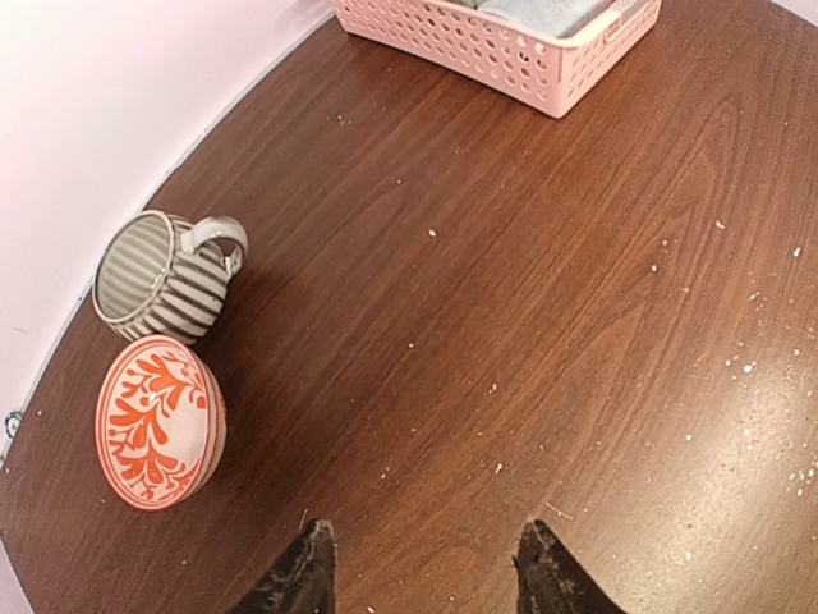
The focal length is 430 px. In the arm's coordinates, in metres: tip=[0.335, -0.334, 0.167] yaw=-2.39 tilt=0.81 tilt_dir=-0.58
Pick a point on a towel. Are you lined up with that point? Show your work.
Towel: at (557, 18)
Spot straight below the gripper: (485, 500)
Error right in the picture ~ 0.088 m
Error up in the picture ~ 0.343 m
Picture right, in the arm's axes = (cos(yaw), sin(yaw)) = (cos(-2.39), sin(-2.39)) = (-0.731, -0.683)
Picture up, in the arm's axes = (-sin(yaw), cos(yaw)) = (0.683, -0.731)
Move = error right * picture right + error up * picture up = 0.088 * (-0.731, -0.683) + 0.343 * (0.683, -0.731) = (0.170, -0.311) m
New position = tip + move = (0.335, -0.334) + (0.170, -0.311) = (0.505, -0.645) m
Distance to move = sqrt(0.170**2 + (-0.311)**2) = 0.354 m
Lined up (within 0.02 m)? 0.354 >= 0.02, so no
